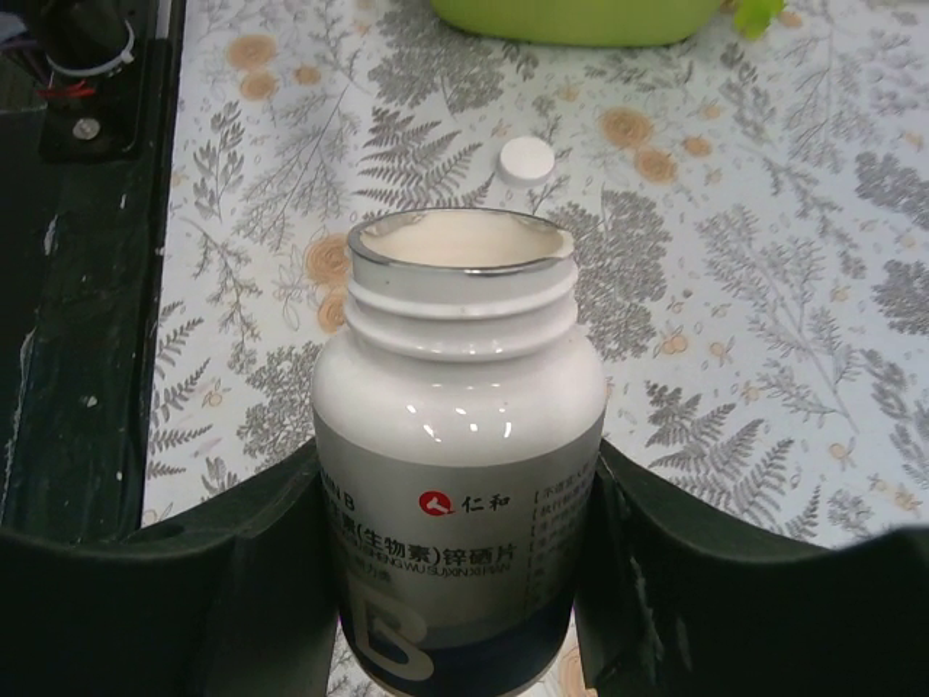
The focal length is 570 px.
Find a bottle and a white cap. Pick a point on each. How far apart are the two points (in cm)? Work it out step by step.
Bottle: at (459, 391), depth ≈ 7.7 cm
White cap: at (527, 159), depth ≈ 40.3 cm
Difference across the image ≈ 15.0 cm
Depth difference = 40.3 - 7.7 = 32.6 cm
Distance = √(difference across the image² + depth difference²) = √(15.0² + 32.6²) = 35.9 cm
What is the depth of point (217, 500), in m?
0.090
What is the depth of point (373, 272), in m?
0.075
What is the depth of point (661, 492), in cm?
9.3
